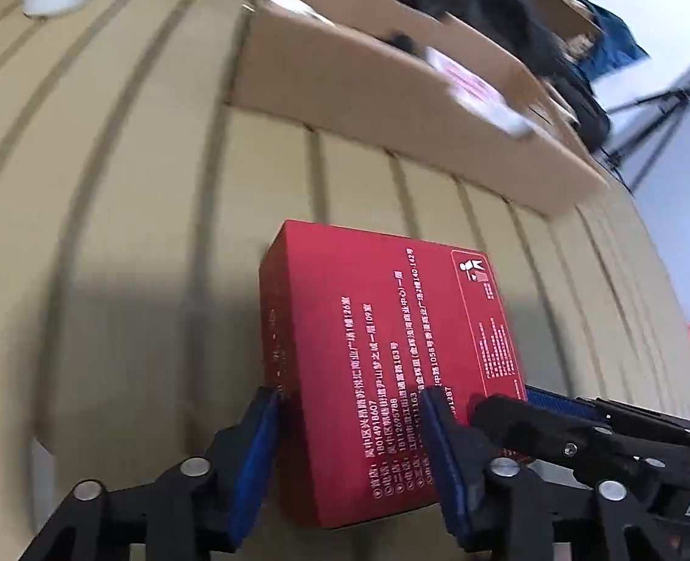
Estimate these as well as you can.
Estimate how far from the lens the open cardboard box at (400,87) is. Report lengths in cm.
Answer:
Roughly 19.9 centimeters
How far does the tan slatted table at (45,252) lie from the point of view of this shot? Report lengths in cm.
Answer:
Roughly 11.8 centimeters
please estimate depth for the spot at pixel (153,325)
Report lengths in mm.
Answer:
Roughly 129 millimeters
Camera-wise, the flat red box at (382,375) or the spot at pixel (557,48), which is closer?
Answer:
The flat red box at (382,375)
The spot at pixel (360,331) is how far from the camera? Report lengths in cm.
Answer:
Roughly 12.7 centimeters
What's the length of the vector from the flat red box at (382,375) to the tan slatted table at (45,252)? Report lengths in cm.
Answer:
Roughly 14.2 centimeters
